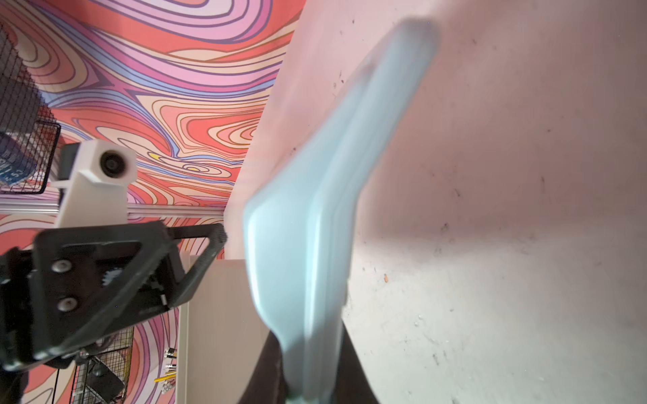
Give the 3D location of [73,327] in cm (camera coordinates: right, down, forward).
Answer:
(-14.3, 7.0, 13.5)

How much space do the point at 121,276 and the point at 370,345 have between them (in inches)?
7.70

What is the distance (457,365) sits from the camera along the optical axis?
13.7cm

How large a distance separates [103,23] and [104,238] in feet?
1.378

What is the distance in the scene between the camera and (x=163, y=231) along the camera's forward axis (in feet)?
0.493

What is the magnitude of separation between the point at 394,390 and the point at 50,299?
0.241 metres

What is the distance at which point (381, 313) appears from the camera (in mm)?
190

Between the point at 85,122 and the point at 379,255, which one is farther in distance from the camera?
the point at 85,122

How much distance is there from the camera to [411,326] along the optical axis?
0.540 feet

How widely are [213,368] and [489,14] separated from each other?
392mm

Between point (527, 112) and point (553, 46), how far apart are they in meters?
0.028

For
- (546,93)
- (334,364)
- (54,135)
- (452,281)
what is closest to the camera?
(334,364)

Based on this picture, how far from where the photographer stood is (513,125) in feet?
0.387

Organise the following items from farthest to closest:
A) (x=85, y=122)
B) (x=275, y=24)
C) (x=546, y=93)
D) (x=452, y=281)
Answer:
(x=85, y=122), (x=275, y=24), (x=452, y=281), (x=546, y=93)

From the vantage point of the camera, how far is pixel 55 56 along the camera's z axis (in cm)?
39.9

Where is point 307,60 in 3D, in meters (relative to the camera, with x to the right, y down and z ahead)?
(-0.007, -0.192, 0.331)

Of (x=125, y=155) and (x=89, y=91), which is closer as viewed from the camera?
(x=125, y=155)

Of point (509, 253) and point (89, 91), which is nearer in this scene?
point (509, 253)

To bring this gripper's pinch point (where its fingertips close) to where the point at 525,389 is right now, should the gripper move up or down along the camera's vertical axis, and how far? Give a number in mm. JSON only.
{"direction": "down", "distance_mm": 35}

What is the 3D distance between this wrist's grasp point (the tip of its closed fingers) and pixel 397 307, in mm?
107

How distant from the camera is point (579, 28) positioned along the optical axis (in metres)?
0.100

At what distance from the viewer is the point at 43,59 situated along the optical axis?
1.315ft

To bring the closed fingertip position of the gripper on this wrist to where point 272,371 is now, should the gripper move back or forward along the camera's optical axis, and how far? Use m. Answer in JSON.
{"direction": "back", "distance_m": 0.034}

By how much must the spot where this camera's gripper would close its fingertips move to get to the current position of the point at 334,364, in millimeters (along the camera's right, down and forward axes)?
(6, -7, -30)

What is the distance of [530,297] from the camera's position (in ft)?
0.361

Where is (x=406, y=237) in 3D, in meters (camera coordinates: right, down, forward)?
(0.071, 0.025, 0.170)

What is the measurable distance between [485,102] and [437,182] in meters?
0.049
